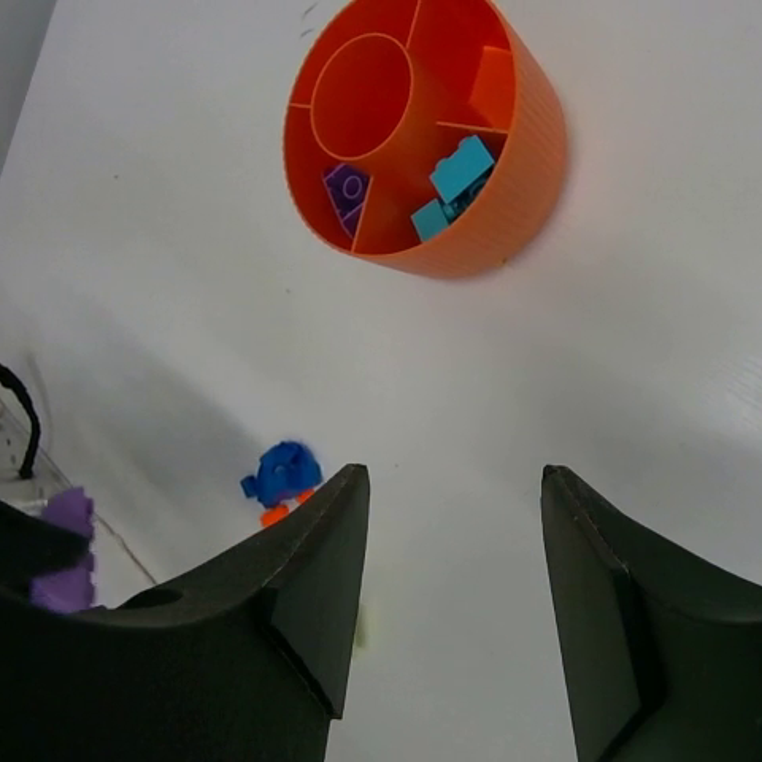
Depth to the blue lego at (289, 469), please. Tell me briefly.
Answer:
Around 45.4 centimetres.
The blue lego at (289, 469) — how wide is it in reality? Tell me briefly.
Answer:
Roughly 4.0 centimetres.
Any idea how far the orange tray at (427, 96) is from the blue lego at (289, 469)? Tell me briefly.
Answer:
Roughly 27.6 centimetres.
